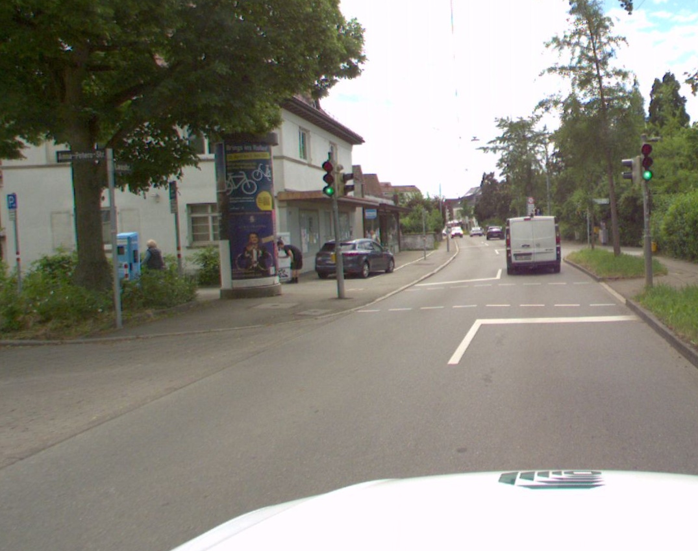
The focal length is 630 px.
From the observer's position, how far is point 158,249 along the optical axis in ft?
68.2

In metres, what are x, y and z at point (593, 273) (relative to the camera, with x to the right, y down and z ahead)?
(7.16, 0.01, 17.52)

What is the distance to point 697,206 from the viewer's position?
19.1 meters

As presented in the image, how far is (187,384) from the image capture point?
7.80 m

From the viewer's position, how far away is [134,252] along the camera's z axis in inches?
773

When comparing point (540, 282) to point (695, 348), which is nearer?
point (695, 348)

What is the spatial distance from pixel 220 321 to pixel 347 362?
5234 millimetres

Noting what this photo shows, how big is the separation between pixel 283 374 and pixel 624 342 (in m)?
4.22

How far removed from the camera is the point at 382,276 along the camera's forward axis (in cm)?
2455

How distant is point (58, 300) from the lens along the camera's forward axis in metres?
13.1

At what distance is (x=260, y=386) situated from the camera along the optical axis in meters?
7.25

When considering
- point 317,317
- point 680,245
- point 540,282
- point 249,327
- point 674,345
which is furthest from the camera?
point 680,245

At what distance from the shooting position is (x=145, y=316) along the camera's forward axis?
13.3 metres

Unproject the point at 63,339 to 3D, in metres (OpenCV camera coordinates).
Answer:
(-4.23, 0.95, 11.96)

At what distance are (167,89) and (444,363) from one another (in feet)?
25.0

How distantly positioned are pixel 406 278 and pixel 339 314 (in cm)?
1000

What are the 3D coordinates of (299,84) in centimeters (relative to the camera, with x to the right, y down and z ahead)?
(-77, -338, 1182)

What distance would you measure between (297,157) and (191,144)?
11319mm

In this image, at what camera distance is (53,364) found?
10076mm

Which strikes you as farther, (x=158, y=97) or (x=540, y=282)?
(x=540, y=282)

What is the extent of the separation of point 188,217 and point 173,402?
1895 centimetres

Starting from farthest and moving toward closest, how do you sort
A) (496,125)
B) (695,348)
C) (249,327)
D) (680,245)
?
(496,125)
(680,245)
(249,327)
(695,348)
